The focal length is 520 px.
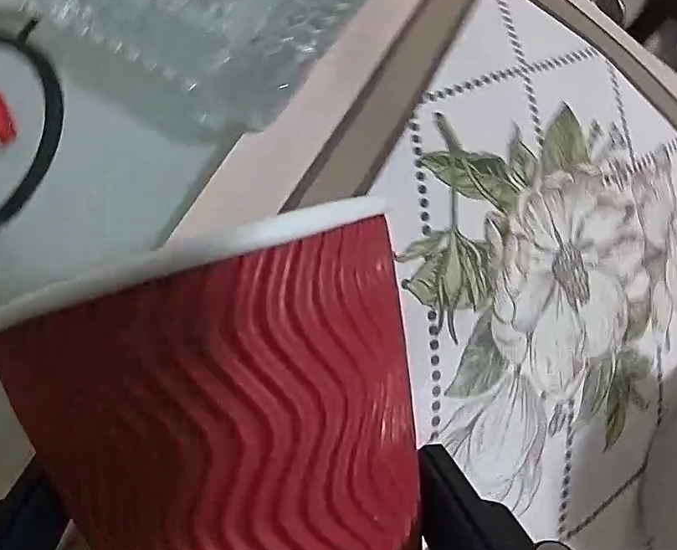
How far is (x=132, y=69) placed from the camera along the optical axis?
0.180m

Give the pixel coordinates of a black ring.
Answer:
(54, 108)

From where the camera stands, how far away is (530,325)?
0.194m

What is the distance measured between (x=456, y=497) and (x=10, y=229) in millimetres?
165

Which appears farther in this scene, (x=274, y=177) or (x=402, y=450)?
(x=274, y=177)

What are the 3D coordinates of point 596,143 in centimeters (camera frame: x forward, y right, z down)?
(22.5, 12.9, -6.4)

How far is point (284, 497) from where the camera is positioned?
0.232 ft

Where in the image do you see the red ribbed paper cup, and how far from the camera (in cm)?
(238, 454), 6.8 cm

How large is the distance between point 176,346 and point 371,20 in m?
0.185

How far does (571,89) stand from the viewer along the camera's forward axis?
0.228m

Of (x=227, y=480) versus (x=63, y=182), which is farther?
(x=63, y=182)

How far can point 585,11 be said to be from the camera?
248 millimetres

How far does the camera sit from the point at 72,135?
168mm

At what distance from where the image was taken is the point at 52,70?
0.170 metres

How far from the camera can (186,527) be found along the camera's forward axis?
68 millimetres

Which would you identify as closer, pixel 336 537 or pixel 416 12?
pixel 336 537

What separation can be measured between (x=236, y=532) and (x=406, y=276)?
127mm

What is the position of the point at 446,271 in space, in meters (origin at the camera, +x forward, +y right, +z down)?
(0.188, 0.040, -0.002)
